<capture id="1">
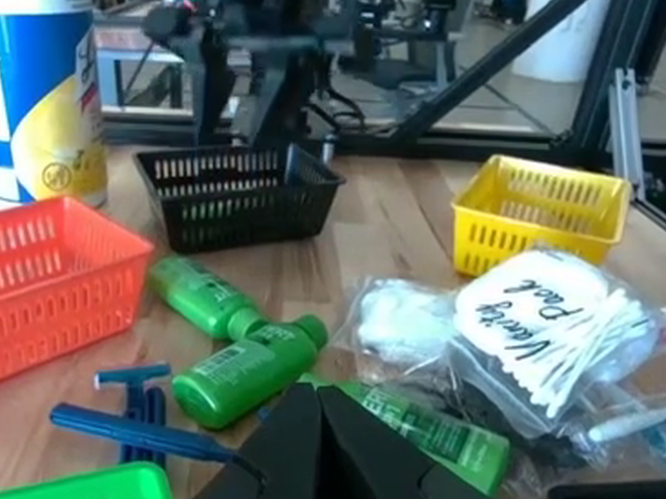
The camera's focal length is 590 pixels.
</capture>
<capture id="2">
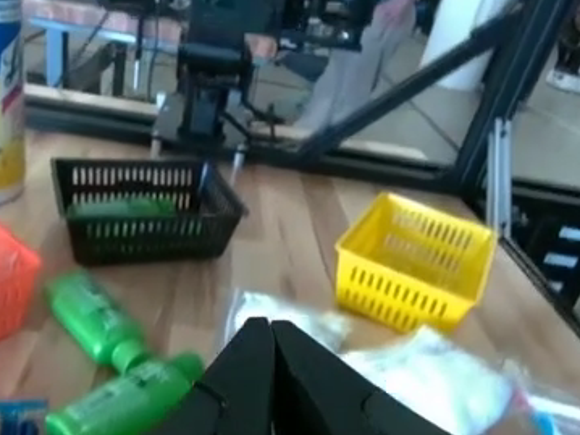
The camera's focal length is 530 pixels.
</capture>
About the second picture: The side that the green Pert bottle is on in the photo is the left.
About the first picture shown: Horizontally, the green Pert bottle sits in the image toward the right.
